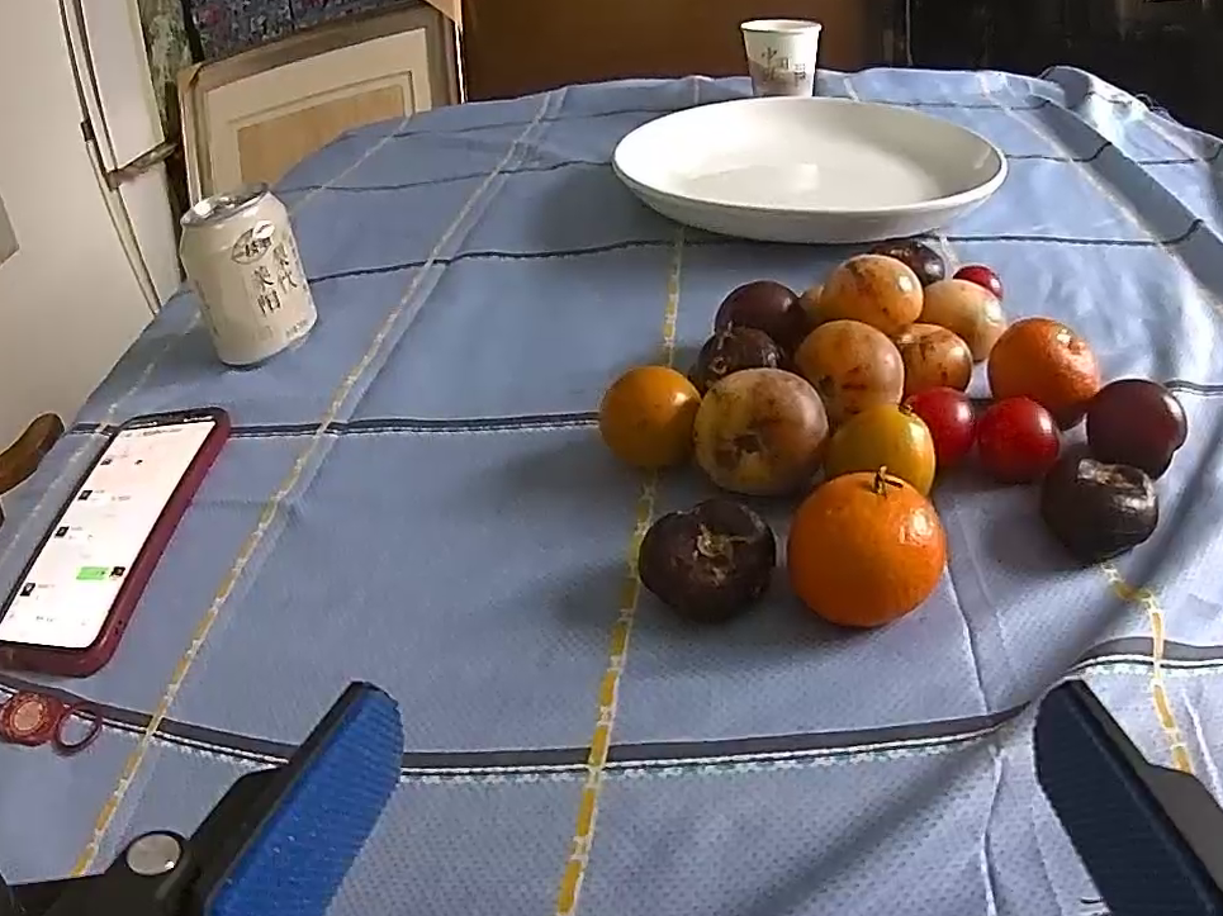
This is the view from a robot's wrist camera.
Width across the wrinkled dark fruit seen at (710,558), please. The width of the wrinkled dark fruit seen at (710,558) is 1.5 inches.
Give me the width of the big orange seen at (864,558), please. Side to side, the width of the big orange seen at (864,558) is about 1.8 inches.
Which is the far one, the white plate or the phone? For the white plate versus the phone, the deeper object is the white plate.
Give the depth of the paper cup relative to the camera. The distance from the camera to the paper cup is 24.3 inches.
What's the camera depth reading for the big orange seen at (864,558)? The depth of the big orange seen at (864,558) is 8.2 inches.
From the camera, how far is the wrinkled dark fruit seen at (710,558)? Measured from the camera, the wrinkled dark fruit seen at (710,558) is 8.9 inches away.
